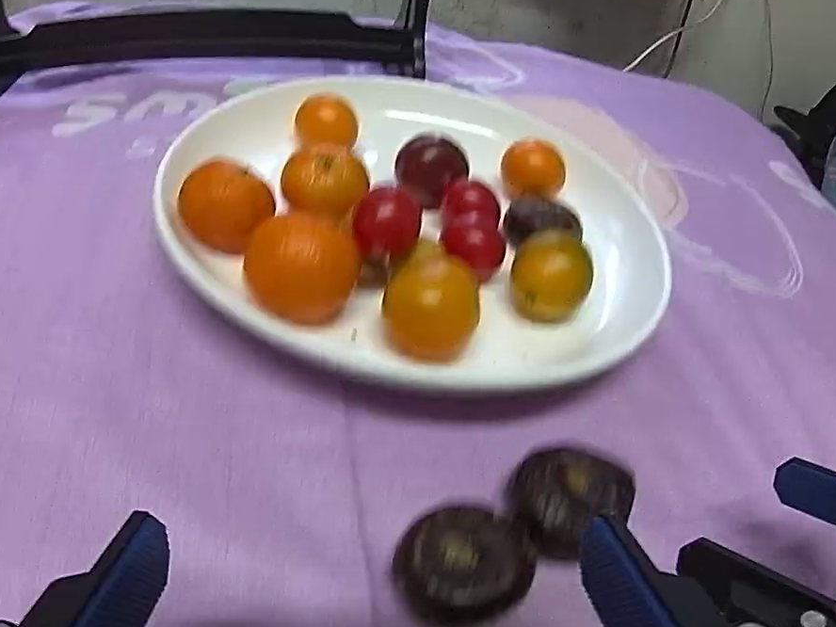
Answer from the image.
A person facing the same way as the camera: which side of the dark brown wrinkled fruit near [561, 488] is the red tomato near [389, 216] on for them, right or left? left
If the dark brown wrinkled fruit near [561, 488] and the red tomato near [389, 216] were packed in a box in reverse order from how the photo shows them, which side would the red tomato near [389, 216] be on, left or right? right
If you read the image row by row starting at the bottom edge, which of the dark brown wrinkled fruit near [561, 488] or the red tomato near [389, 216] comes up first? the dark brown wrinkled fruit
